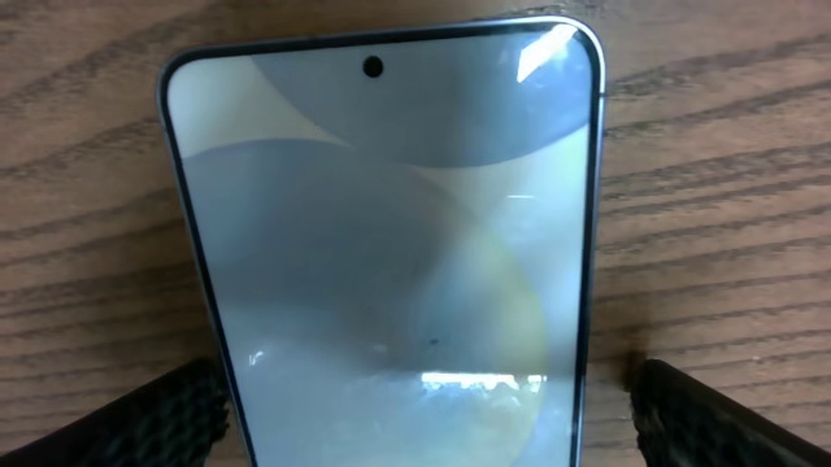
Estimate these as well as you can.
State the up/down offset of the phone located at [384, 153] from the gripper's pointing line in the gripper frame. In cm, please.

About 5.2 centimetres up.

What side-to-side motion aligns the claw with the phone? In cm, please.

0.5 centimetres to the left or so.

